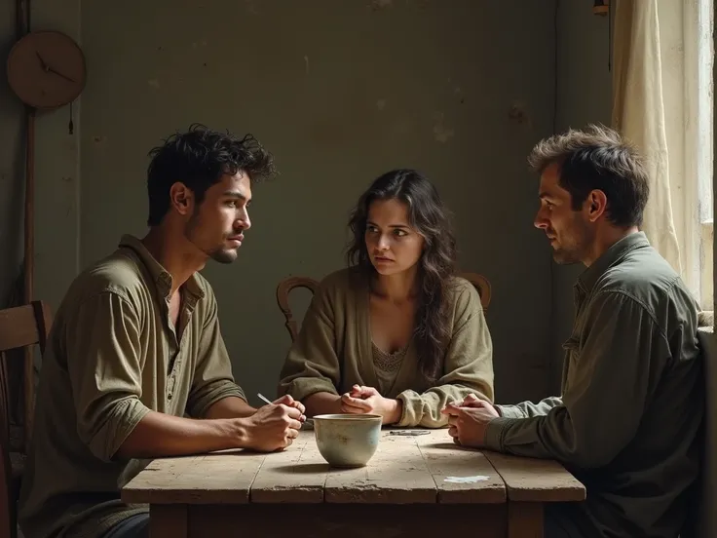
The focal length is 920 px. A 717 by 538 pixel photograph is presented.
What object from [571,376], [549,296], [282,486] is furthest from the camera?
[549,296]

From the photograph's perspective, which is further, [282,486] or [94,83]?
[94,83]

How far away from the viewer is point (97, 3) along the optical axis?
4312mm

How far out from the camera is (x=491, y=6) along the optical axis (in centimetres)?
426

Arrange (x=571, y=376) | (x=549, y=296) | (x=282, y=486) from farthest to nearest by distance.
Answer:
(x=549, y=296)
(x=571, y=376)
(x=282, y=486)

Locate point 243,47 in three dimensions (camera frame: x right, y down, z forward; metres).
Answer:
(-0.54, -1.03, 4.29)

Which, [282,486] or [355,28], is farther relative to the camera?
[355,28]

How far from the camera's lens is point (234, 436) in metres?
2.02

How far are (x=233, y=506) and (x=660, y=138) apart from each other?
5.51ft

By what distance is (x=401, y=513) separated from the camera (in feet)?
5.64

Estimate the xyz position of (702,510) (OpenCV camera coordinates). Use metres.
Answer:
(0.76, 0.53, 2.03)

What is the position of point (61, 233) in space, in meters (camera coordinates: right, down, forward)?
(-1.38, -0.17, 4.30)

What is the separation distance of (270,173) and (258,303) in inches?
68.0

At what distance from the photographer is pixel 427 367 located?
280cm

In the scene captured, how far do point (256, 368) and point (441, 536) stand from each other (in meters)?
2.65

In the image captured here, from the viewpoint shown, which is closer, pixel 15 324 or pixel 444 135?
pixel 15 324

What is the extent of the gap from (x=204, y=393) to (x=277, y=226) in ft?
5.87

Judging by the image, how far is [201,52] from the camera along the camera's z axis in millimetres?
4293

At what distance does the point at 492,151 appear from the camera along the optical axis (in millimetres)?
4262

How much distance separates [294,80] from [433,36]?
2.22 ft

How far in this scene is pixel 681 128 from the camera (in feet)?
9.23

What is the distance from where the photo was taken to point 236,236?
2.50m

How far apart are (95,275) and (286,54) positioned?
2.37m
